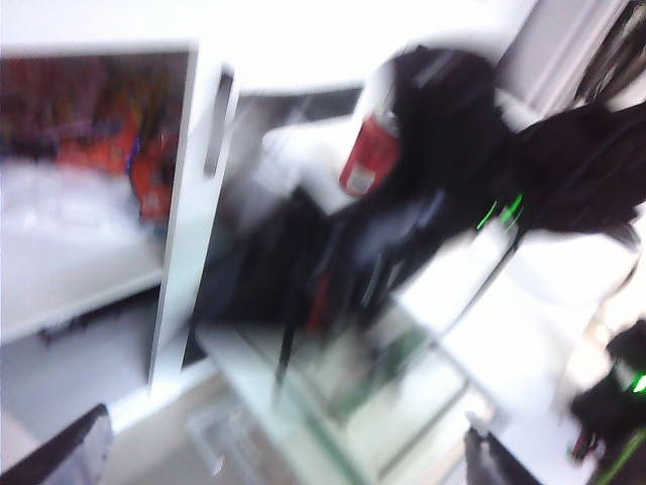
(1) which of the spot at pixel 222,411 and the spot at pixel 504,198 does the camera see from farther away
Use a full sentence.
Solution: Of the spot at pixel 222,411 and the spot at pixel 504,198, the one with the larger depth is the spot at pixel 222,411.
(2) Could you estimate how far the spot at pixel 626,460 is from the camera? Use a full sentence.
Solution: The spot at pixel 626,460 has a depth from the camera of 0.445 m.
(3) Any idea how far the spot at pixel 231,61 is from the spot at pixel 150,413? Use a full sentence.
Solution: From the spot at pixel 231,61 to the spot at pixel 150,413 it is 0.894 m.
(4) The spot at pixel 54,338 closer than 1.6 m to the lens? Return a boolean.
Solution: True
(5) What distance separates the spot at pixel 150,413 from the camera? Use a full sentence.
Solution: The depth of the spot at pixel 150,413 is 1.100 m.
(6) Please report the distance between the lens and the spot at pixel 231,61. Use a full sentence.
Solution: In camera coordinates, the spot at pixel 231,61 has a depth of 0.536 m.
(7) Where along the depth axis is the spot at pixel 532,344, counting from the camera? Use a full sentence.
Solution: The z-distance from the camera to the spot at pixel 532,344 is 0.508 m.
